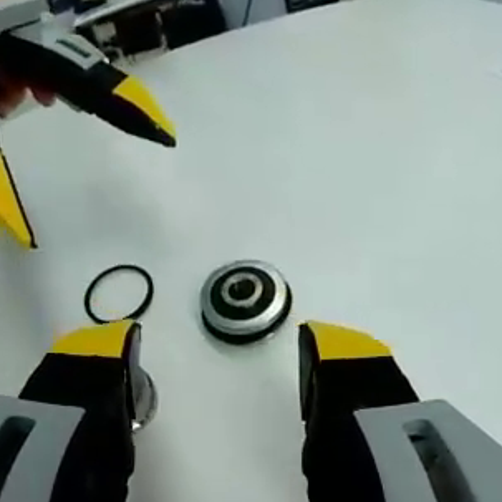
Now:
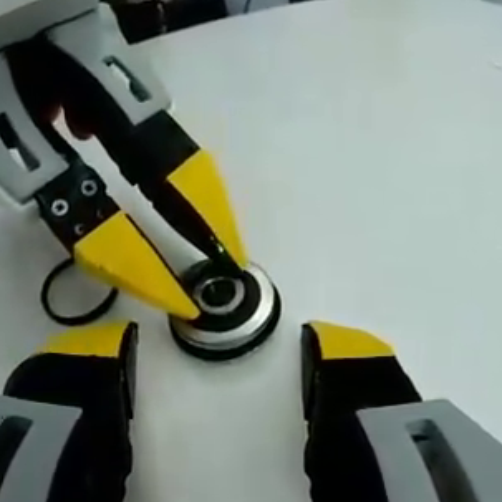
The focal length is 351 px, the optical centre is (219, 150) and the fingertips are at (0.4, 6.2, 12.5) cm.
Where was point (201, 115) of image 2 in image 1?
[209, 130]
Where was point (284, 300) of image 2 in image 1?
[295, 294]
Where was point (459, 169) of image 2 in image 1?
[449, 173]
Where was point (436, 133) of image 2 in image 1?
[428, 140]
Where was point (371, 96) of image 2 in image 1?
[368, 108]
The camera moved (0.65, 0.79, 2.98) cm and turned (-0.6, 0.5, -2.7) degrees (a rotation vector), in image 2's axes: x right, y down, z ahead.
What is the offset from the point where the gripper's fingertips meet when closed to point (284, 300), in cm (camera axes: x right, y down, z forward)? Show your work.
In image 1: (295, 294)
Lens distortion: too large to triangulate
Depth by eye: about 13.8 cm
Right of the camera: about 2.7 cm
Down from the camera: about 6.4 cm
From the fingertips = (right, down, depth) - fingertips = (2.7, 6.4, 13.8) - (0.4, 6.2, 12.5) = (2.3, 0.2, 1.3) cm
Between the fingers? maybe
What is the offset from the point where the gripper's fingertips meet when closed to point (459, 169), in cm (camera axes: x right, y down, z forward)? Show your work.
In image 1: (449, 173)
Lens distortion: too large to triangulate
Depth by eye: about 18.7 cm
Right of the camera: about 15.4 cm
Down from the camera: about 1.2 cm
From the fingertips = (right, down, depth) - fingertips = (15.4, 1.2, 18.7) - (0.4, 6.2, 12.5) = (15.0, -5.0, 6.2) cm
Between the fingers? no
